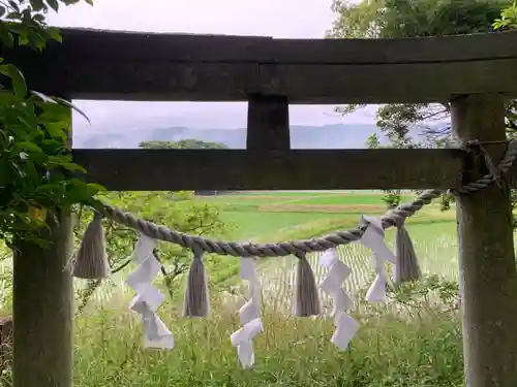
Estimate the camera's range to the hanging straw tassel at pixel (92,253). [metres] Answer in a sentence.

I'd say 4.37 meters.

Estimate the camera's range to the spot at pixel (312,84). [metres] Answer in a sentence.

I'd say 4.45 meters.

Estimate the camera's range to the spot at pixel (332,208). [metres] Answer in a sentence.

I'd say 6.60 meters.

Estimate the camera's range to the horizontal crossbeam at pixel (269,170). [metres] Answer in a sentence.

I'd say 4.43 meters.

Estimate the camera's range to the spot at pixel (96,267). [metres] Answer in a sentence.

I'd say 4.36 meters.

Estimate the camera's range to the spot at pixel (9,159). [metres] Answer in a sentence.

I'd say 3.20 meters.

